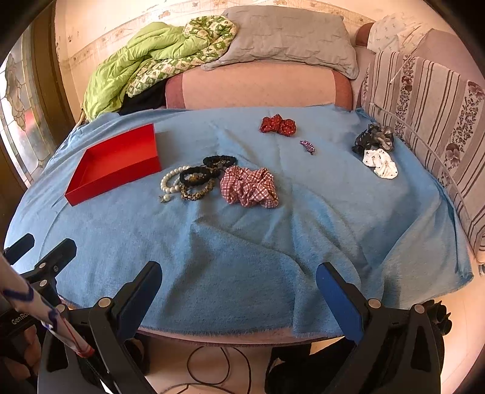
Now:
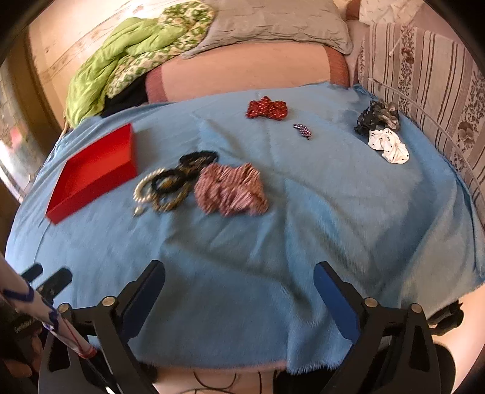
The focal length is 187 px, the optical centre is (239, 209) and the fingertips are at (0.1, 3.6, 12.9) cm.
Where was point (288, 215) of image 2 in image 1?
[294, 210]
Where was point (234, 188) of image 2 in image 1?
[254, 185]
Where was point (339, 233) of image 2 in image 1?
[334, 226]
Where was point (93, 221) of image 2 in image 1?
[117, 204]
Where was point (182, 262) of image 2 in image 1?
[209, 239]
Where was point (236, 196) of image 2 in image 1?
[255, 191]
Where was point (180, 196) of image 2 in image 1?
[207, 189]
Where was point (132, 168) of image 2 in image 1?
[157, 163]
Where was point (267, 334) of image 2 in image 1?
[276, 300]
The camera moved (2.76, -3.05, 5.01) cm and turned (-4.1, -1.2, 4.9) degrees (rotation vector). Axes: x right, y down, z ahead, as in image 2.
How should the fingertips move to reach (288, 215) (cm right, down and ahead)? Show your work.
In image 1: (294, 210)
Lens distortion: small
With the camera's turn undone = (294, 210) rotated by (4.1, 1.2, -4.9) degrees = (298, 192)
Shift in y = 192 − 215 = -23 px
Pixels from centre = 192 − 209 = -17 px
Depth = (focal length × move down − pixels from centre × move ahead) ÷ shift = (187 × (-3.05) − (-17) × 5.01) ÷ (-23) = (-570.35 − (-85.17)) ÷ (-23) = -485.18 ÷ (-23) = 21.1 cm
Right of the camera ≈ 5.7 cm
Down from the camera ≈ 0.8 cm
From the fingertips = (right, down, depth) − fingertips = (5.7, 0.8, 21.1) − (0.1, 3.6, 12.9) = (5.6, -2.8, 8.2) cm
Would closing now pinch that exact spot? no
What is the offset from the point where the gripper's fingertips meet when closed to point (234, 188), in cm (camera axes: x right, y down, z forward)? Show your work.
In image 1: (254, 185)
Lens distortion: small
With the camera's turn undone = (254, 185) rotated by (4.1, 1.2, -4.9) degrees = (255, 170)
Shift in x = 255 − 234 = 21 px
Pixels from centre = 255 − 239 = 16 px
Depth = (focal length × move right − pixels from centre × move ahead) ÷ shift = (187 × 2.76 − 16 × 5.01) ÷ 21 = (516.12 − 80.16) ÷ 21 = 435.96 ÷ 21 = 20.8 cm
Right of the camera = (x − centre x) × depth ÷ focal length = (234 − 239) × 20.8 ÷ 187 = -0.6 cm
Down from the camera = (y − centre y) × depth ÷ focal length = (188 − 209) × 20.8 ÷ 187 = -2.3 cm
From the fingertips = (right, down, depth) − fingertips = (-0.6, -2.3, 20.8) − (0.1, 3.6, 12.9) = (-0.7, -5.9, 7.9) cm
Would closing now pinch that exact spot? no
